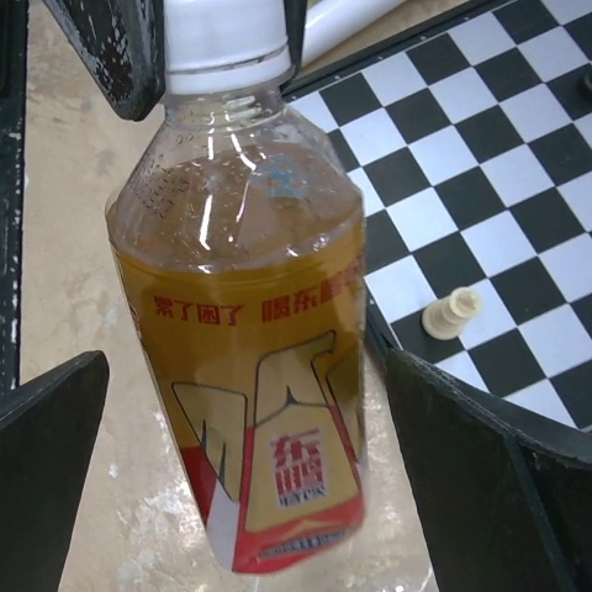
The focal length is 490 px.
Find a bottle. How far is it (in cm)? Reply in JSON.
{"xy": [237, 222], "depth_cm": 9.7}
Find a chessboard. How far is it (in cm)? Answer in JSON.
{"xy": [492, 173], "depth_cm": 32.7}
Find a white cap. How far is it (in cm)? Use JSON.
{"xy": [223, 43], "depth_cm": 8.8}
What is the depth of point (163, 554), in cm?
31.9
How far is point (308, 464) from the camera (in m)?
0.14
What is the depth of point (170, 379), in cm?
12.1
